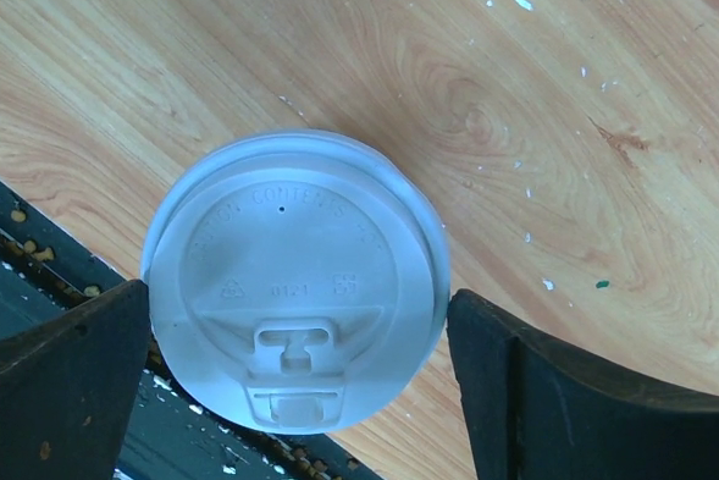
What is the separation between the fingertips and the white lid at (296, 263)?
13 mm.
